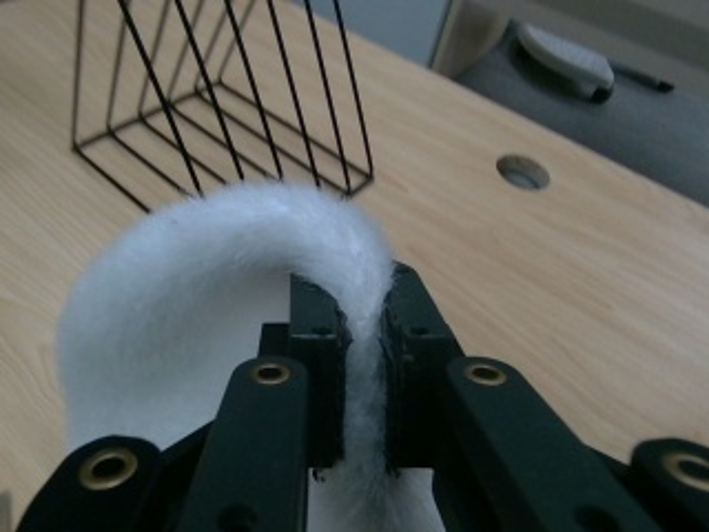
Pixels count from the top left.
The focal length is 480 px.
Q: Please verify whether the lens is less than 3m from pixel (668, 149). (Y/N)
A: Y.
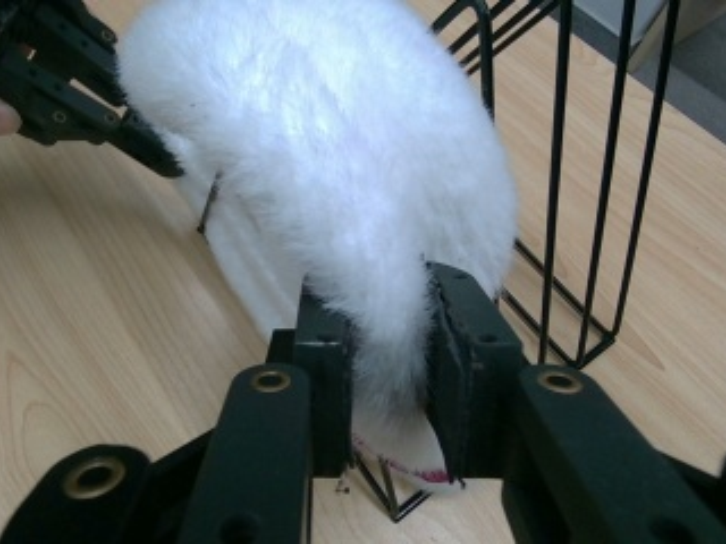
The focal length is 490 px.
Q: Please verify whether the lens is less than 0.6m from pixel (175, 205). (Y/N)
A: Y.
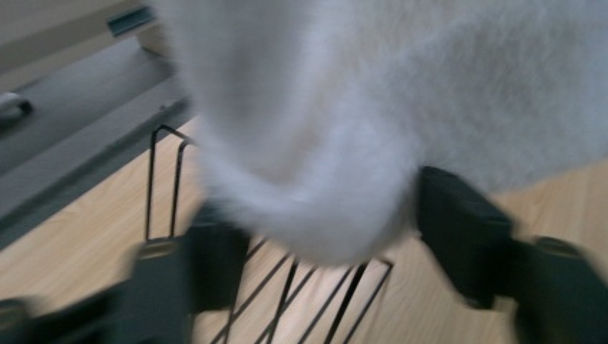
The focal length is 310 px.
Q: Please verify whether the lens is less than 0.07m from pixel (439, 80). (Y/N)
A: N.
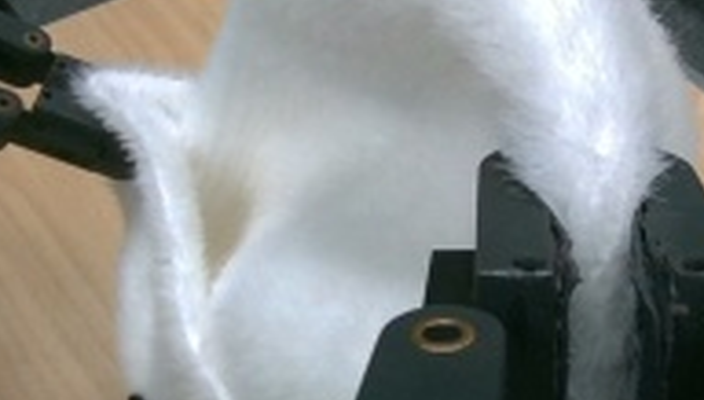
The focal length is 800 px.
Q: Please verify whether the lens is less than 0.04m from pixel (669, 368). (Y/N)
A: N.
